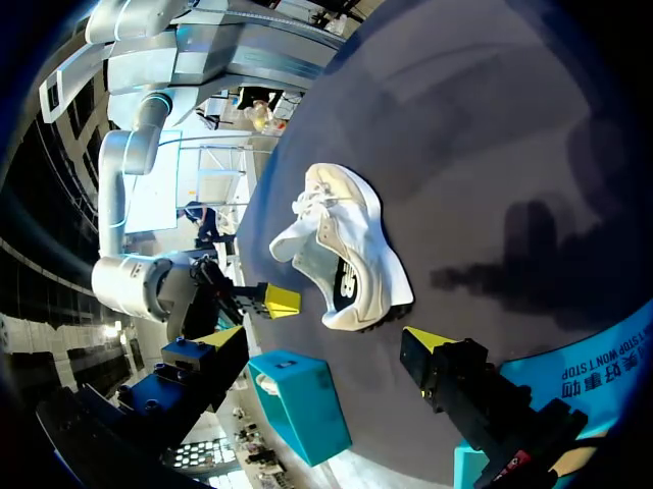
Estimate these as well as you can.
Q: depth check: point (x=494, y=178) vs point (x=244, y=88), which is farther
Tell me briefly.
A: Of the two, point (x=494, y=178) and point (x=244, y=88), the farther is point (x=244, y=88).
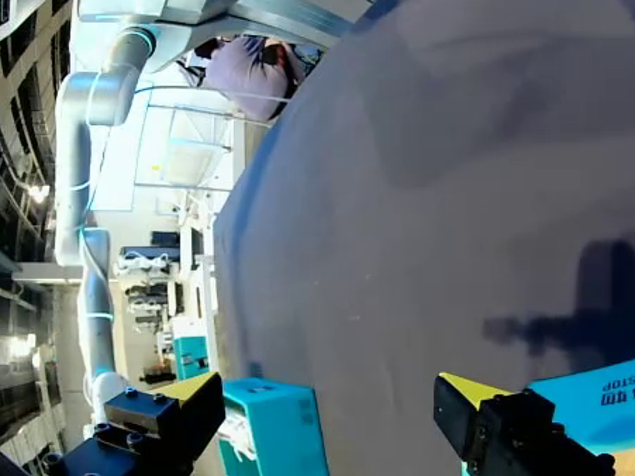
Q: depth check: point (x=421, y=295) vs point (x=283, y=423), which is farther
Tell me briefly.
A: Of the two, point (x=421, y=295) and point (x=283, y=423), the farther is point (x=283, y=423).
